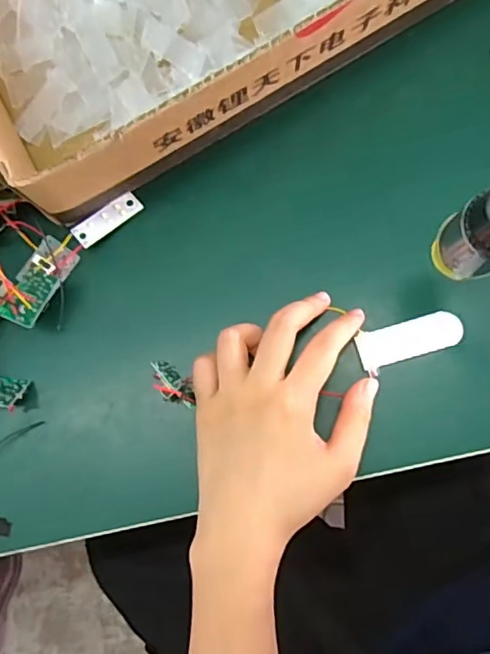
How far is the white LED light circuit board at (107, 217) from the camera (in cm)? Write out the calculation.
Edge pixels: (76, 240), (138, 199)
Real size: about 4.7 cm
Apparent size = sqrt((138 - 76)^2 + (240 - 199)^2) = 74 px
Focal length: about 570 px
Depth = focal length * real size / apparent size = 570 * 4.7 / 74 = 36.2 cm
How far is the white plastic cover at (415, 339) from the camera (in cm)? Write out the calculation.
Edge pixels: (358, 356), (462, 322)
Real size: about 6.1 cm
Apparent size = sqrt((462 - 358)^2 + (356 - 322)^2) = 109 px
Depth = focal length * real size / apparent size = 570 * 6.1 / 109 = 31.9 cm
